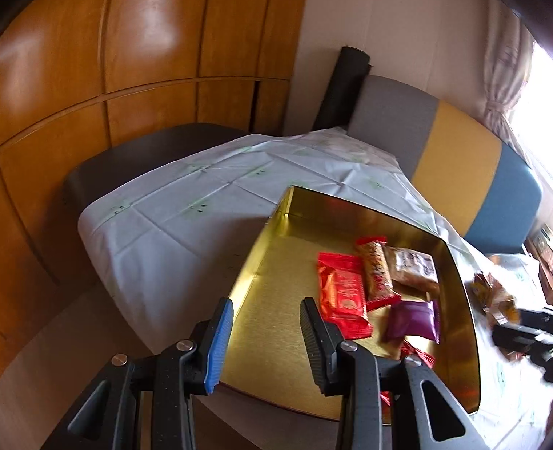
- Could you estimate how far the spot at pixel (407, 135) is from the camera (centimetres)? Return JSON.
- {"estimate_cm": 81.9}
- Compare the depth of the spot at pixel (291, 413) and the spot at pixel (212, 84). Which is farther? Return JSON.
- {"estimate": "spot at pixel (212, 84)"}
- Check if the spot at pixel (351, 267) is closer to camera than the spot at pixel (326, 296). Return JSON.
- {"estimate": false}
